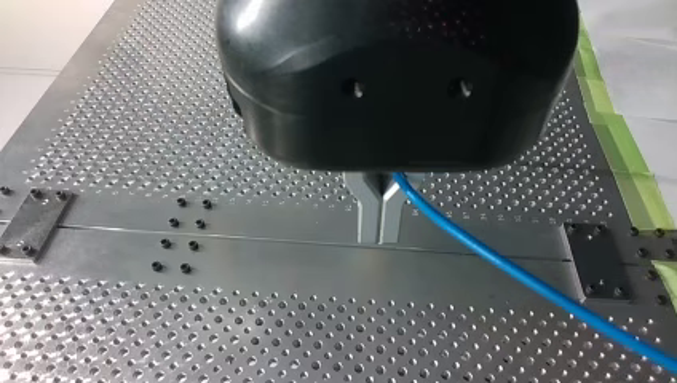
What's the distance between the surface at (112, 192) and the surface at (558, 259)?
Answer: About 20.5 in
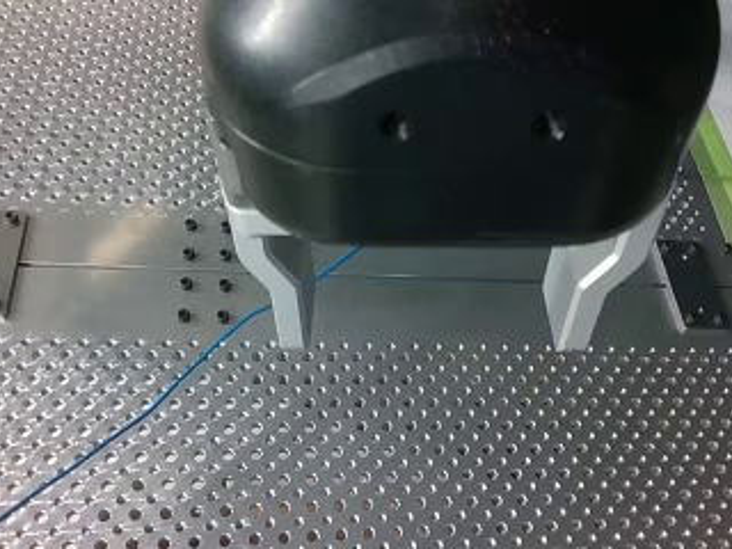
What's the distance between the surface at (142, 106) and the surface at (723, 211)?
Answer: About 23.6 in
